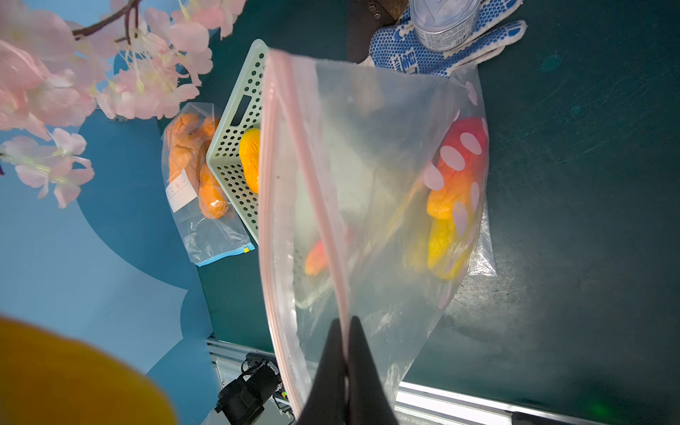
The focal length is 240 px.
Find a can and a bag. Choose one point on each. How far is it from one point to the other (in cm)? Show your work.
Can: at (445, 20), depth ≈ 24.9 cm
Bag: at (211, 229), depth ≈ 52.3 cm
Difference across the image ≈ 45.8 cm
Depth difference = 52.3 - 24.9 = 27.4 cm
Straight-line distance = sqrt(difference across the image^2 + depth difference^2) = sqrt(45.8^2 + 27.4^2) = 53.4 cm
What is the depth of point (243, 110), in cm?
46.7
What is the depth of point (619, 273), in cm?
25.9
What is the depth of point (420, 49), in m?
0.310
